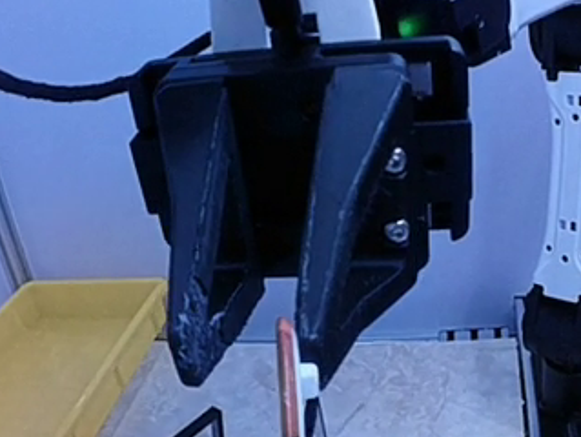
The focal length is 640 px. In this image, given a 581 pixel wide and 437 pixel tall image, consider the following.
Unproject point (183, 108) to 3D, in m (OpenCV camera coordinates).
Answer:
(-0.027, -0.028, 0.161)

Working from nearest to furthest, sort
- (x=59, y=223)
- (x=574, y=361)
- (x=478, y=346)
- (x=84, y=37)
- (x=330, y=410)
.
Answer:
(x=574, y=361)
(x=330, y=410)
(x=478, y=346)
(x=84, y=37)
(x=59, y=223)

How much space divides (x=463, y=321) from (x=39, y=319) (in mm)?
622

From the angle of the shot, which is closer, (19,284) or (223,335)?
(223,335)

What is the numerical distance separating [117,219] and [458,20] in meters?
0.720

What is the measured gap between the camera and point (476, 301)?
818 mm

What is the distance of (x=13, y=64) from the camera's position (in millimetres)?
823

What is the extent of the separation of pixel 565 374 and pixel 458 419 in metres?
0.126

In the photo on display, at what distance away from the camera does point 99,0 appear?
75.7 centimetres

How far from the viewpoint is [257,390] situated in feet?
2.381

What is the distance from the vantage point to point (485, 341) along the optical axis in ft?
2.408

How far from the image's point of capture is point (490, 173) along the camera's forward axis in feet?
2.440

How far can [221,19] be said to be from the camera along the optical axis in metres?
0.184

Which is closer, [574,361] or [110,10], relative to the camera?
[574,361]

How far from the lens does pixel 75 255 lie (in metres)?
0.940

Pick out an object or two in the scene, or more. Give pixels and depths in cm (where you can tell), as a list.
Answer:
- yellow tray [31,377]: 80.2 cm
- brooch [290,405]

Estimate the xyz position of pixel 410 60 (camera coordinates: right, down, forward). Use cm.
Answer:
(3.4, -4.5, 17.8)

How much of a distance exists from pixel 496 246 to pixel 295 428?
0.734 meters
